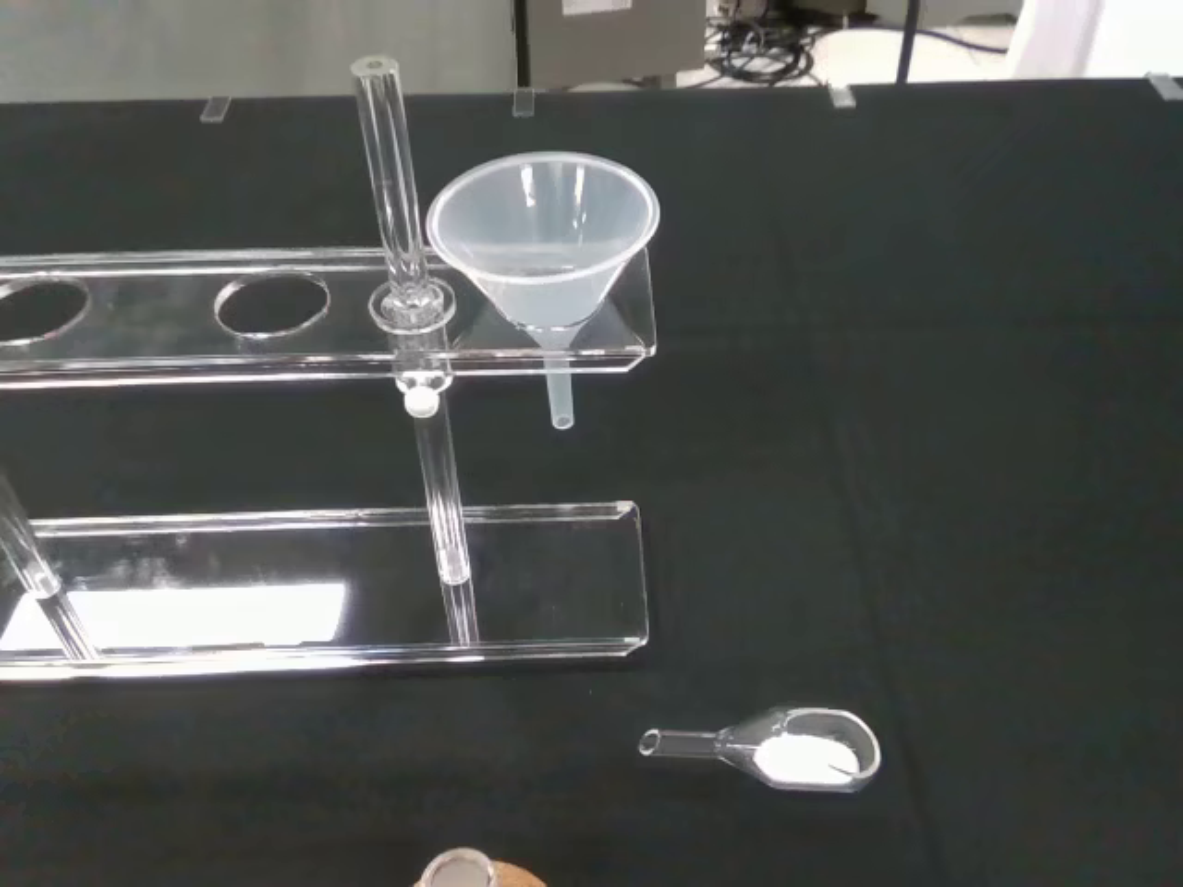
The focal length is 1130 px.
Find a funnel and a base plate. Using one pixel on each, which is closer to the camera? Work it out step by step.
Funnel: pixel (544, 230), depth ≈ 47.2 cm
Base plate: pixel (278, 590), depth ≈ 58.6 cm
Compare the depths: 47.2 < 58.6
Answer: funnel
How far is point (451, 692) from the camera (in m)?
0.54
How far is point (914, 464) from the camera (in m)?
0.65
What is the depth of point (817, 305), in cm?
76.1
